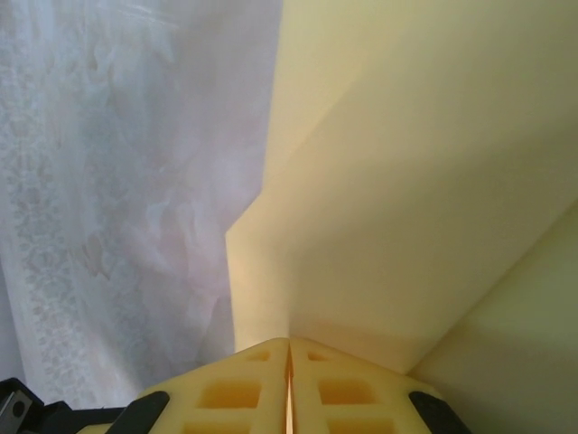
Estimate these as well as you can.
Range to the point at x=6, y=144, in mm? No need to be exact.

350 mm

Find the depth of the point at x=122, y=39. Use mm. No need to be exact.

137 mm

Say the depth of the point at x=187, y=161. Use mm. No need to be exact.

118 mm

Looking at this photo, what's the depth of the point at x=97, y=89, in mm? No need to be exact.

163 mm

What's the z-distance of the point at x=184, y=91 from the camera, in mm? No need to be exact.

112 mm

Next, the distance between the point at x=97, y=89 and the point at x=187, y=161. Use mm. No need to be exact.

83 mm

